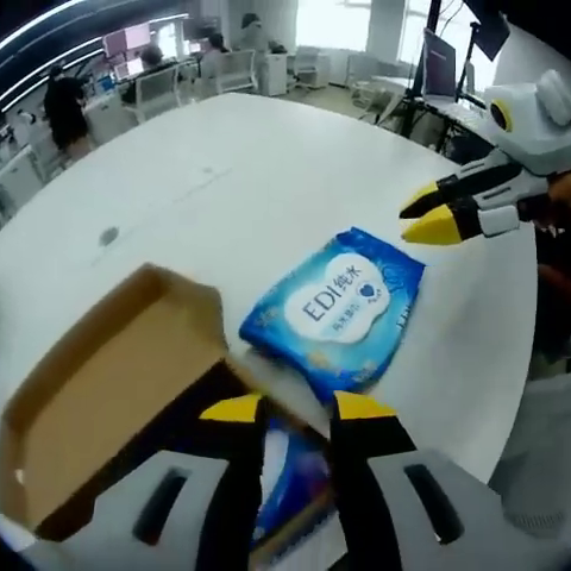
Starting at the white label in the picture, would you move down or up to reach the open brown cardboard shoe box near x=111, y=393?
down
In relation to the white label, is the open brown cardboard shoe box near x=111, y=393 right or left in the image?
left
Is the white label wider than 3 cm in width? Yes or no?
yes
